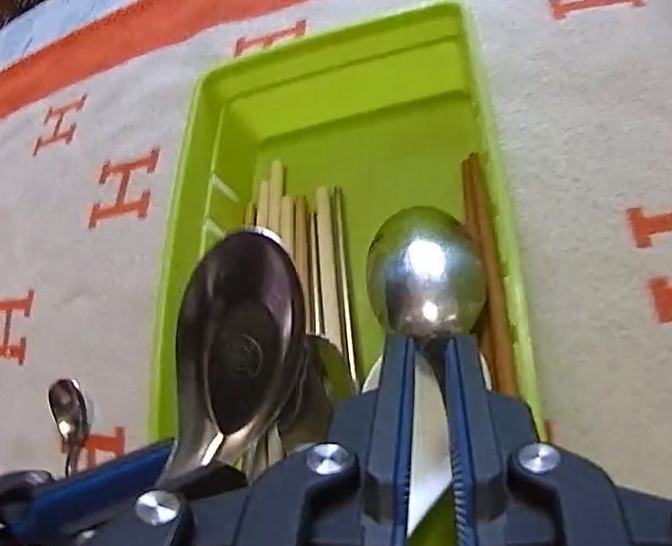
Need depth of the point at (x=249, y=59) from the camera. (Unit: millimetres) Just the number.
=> 218
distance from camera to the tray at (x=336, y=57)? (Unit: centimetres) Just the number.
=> 21.3
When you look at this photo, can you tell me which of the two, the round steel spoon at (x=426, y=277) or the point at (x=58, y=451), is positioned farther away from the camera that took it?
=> point at (x=58, y=451)
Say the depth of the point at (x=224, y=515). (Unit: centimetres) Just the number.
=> 7.9
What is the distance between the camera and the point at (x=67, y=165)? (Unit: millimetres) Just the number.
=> 323
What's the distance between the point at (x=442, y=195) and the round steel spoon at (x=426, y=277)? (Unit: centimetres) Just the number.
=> 5.3
